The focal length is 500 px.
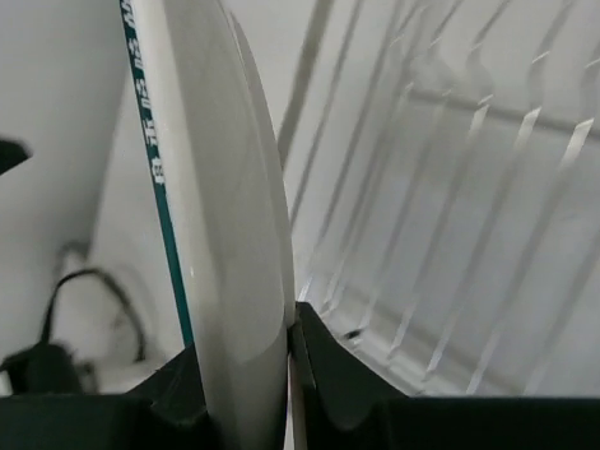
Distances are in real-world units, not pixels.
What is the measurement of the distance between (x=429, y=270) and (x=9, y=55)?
672 millimetres

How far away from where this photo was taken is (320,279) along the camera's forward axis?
43.6cm

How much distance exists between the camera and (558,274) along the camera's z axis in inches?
12.31

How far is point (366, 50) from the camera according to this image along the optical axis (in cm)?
42.0

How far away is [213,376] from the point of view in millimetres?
82

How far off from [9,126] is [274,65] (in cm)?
48.2

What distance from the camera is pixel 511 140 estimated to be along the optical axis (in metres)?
0.338

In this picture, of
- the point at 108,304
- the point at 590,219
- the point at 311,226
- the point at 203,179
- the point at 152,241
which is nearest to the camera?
the point at 203,179

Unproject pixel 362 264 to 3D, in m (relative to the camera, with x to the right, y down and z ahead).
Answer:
(0.050, 0.032, 0.409)

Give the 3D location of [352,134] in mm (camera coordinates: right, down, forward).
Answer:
(43, -75, 424)

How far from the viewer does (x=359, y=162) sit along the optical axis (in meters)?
0.417

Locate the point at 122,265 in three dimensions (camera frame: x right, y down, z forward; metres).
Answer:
(-0.240, 0.055, 0.666)

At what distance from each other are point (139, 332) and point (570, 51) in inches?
21.32

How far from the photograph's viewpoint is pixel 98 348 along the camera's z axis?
2.256 feet

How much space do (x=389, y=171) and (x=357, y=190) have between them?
0.107 feet

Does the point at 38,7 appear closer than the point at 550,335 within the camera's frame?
No

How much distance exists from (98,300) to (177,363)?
26.22 inches

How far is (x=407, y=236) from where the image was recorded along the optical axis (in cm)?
38.4

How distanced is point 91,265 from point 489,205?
0.589 metres

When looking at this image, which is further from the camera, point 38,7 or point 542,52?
point 38,7

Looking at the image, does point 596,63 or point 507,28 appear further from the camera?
point 507,28

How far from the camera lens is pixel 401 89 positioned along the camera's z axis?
396mm

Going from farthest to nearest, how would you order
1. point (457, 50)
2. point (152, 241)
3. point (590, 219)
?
1. point (152, 241)
2. point (457, 50)
3. point (590, 219)
